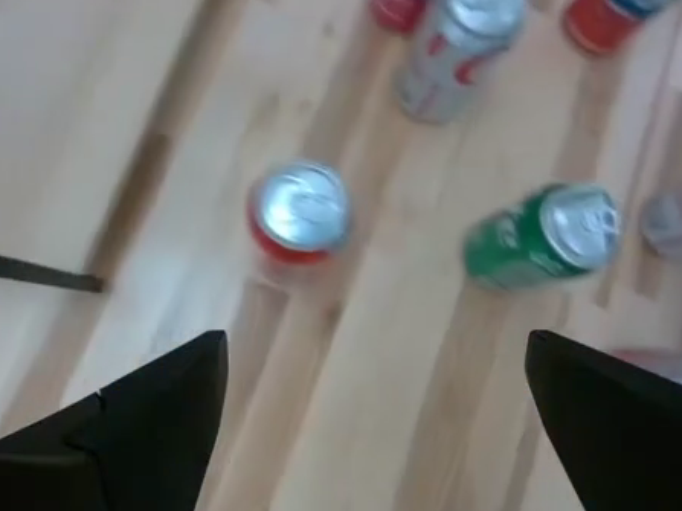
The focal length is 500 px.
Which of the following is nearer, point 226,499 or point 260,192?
point 260,192

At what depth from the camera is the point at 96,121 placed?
348mm

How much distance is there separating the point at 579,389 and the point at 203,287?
1.096ft

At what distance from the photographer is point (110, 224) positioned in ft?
1.250

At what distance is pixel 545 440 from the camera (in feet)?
1.355

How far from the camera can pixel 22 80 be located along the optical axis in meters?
0.343

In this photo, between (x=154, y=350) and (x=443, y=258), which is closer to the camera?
(x=154, y=350)

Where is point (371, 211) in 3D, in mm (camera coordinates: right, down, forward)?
(25, -37, 420)

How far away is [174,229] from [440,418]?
10.33 inches

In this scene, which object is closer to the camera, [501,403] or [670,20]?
[501,403]

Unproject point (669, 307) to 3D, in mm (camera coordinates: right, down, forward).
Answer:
(299, 48, 451)

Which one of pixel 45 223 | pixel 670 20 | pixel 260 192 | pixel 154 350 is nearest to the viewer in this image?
pixel 260 192

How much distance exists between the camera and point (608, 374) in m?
0.082

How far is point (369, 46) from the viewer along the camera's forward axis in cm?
44.4

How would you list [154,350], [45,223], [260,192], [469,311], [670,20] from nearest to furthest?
[260,192] < [45,223] < [154,350] < [469,311] < [670,20]

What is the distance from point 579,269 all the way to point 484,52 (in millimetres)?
158

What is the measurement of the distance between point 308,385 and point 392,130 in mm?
228

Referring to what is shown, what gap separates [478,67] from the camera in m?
0.356

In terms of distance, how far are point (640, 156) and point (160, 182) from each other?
1.427 feet

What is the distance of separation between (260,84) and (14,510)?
0.413 meters

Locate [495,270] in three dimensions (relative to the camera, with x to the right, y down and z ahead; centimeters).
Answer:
(11.8, 1.2, 38.2)

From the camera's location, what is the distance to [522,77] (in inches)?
18.31

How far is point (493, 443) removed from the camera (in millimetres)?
405
